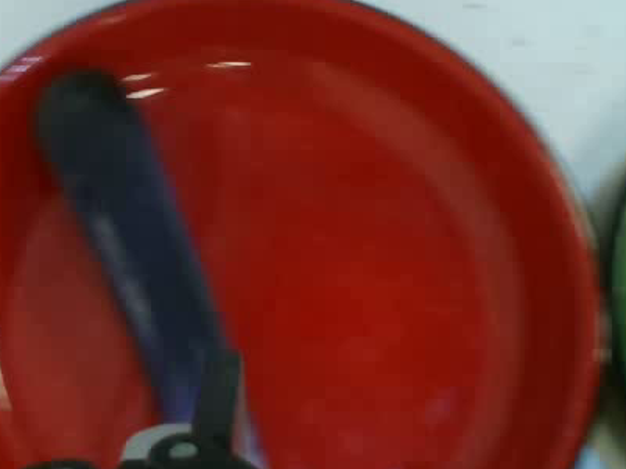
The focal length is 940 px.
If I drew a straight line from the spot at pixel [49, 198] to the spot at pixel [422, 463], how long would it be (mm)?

172 millimetres.

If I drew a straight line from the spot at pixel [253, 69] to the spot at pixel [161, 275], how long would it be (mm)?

103 millimetres.

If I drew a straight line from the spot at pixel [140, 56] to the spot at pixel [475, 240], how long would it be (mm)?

149 millimetres.

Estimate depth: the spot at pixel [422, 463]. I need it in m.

0.33 metres.

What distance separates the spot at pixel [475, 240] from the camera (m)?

0.36 metres.

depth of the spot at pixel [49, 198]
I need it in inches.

14 inches.

